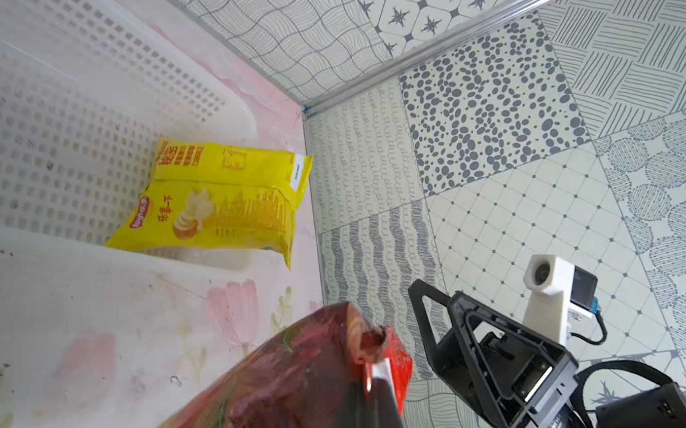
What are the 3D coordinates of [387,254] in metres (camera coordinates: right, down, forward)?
(0.106, 0.088, 0.799)

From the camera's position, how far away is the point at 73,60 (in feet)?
1.339

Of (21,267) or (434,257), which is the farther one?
(434,257)

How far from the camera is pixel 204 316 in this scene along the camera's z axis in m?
0.502

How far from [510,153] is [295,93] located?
1.862 ft

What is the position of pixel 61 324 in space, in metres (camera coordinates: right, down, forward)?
(-0.279, 0.103, 0.361)

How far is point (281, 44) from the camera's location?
77.0 centimetres

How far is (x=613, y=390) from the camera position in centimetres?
54.3

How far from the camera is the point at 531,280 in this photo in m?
0.298

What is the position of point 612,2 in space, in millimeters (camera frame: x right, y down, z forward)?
(552, -404, 652)

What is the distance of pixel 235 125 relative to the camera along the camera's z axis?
21.27 inches

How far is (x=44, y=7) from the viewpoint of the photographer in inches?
14.18

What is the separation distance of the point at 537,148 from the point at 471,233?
20.9 cm

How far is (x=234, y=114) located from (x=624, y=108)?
70.1cm

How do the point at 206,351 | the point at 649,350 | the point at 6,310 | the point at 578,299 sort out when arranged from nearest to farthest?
the point at 578,299
the point at 6,310
the point at 206,351
the point at 649,350

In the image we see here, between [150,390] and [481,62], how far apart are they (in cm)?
83.6

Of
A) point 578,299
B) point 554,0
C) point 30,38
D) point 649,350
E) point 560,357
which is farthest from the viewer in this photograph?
point 554,0

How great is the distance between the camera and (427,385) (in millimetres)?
699

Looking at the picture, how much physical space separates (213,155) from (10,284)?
0.227 m

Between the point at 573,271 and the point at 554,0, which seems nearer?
the point at 573,271

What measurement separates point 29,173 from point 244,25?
1.611 feet

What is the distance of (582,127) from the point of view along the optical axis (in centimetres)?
63.5

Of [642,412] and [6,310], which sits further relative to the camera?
[6,310]
